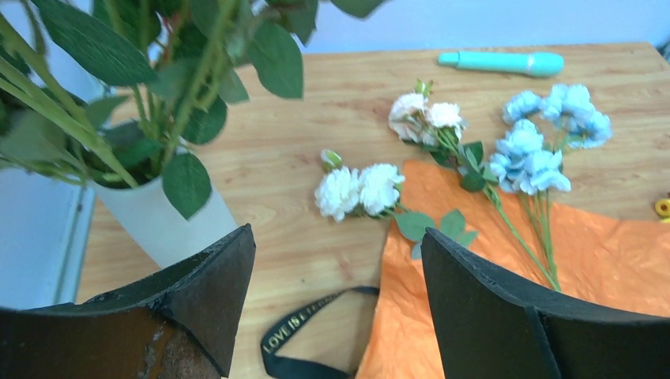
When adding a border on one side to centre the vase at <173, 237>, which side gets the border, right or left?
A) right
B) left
B
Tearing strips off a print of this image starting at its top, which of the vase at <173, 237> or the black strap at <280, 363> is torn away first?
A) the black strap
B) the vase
B
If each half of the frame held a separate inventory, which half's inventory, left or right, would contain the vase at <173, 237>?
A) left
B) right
A
